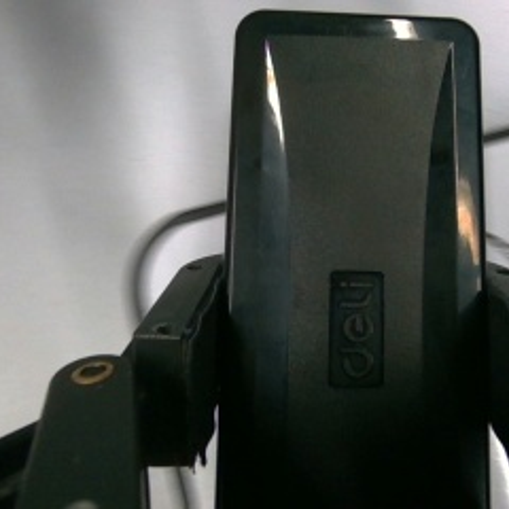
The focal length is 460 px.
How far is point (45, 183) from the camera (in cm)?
11.7
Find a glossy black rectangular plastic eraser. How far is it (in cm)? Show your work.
Location: (355, 404)
Edge pixels: (227, 259), (482, 259)
Apparent size = 482 - 227 = 255 px
Physical size ≈ 4.3 cm
Distance = focal length × physical size / apparent size = 460 × 4.3 / 255 = 7.8 cm
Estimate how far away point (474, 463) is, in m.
0.074
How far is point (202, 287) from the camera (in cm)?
7.8
